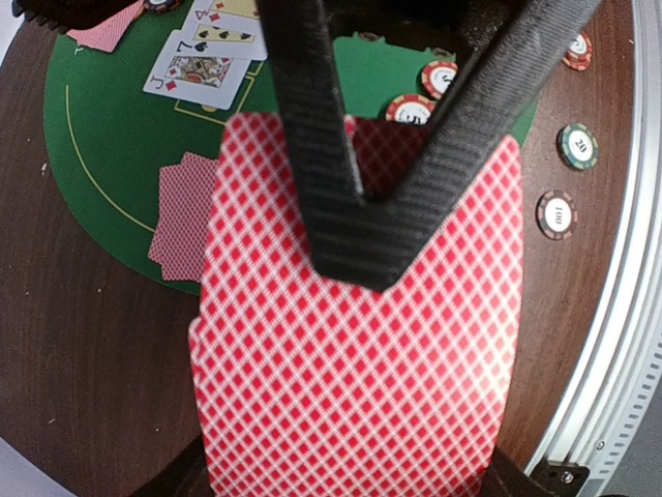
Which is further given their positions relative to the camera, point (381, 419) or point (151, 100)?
point (151, 100)

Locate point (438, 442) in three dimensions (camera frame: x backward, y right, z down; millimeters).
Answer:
(-62, 20, 37)

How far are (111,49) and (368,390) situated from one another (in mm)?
353

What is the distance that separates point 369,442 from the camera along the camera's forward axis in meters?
0.06

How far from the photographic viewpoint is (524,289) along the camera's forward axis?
243mm

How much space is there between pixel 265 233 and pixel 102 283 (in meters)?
0.27

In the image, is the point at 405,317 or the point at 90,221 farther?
the point at 90,221

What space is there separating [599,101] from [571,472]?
1.141 feet

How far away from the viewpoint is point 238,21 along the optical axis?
0.23 m

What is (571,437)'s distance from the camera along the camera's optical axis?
246mm

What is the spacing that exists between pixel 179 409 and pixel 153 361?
0.05m

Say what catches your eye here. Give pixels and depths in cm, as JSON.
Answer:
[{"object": "dark wood-grain desk", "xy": [62, 342], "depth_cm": 25.4}, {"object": "rail", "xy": [621, 342], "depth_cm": 24.1}, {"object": "matt green felt-like mat", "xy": [114, 135], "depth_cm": 24.2}]

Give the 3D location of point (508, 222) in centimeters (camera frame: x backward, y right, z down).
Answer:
(-6.1, 3.2, -0.7)

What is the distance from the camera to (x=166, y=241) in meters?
0.24

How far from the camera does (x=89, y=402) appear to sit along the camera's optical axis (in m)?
0.26

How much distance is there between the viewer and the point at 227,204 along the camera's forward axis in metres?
0.06

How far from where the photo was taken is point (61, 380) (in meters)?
0.26
